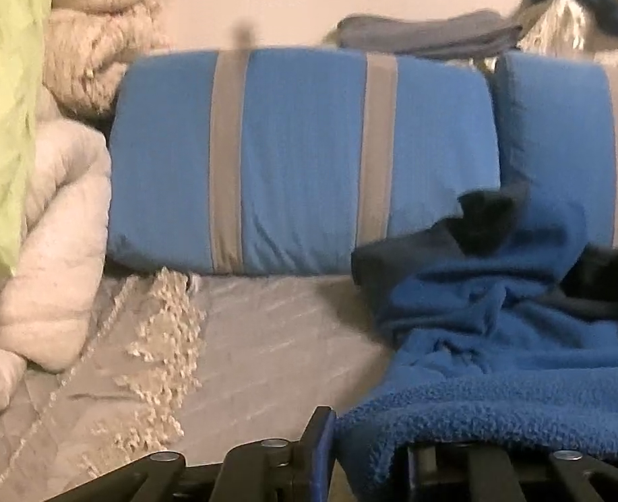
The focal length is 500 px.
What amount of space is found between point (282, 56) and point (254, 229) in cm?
26.0

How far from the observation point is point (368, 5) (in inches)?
37.94

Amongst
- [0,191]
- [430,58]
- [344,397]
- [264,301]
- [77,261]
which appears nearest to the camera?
[0,191]

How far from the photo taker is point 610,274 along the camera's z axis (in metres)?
0.531

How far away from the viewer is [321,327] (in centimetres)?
60.2

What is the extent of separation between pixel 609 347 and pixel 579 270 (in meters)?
0.127

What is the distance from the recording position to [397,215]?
686mm

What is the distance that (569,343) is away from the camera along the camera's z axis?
18.87 inches

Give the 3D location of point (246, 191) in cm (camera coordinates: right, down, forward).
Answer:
(-8.8, -8.3, 68.6)

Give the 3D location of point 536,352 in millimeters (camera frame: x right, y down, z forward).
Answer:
(238, 104, 475)

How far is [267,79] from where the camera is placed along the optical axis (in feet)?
2.248

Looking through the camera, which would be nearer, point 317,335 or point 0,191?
point 0,191

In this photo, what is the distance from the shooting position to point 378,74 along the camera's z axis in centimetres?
69.2

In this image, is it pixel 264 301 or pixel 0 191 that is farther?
pixel 264 301

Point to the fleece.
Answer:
(608, 396)

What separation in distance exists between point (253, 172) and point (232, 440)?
38.3 centimetres

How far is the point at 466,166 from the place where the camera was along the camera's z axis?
68.5 cm

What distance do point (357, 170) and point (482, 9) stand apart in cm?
50.6
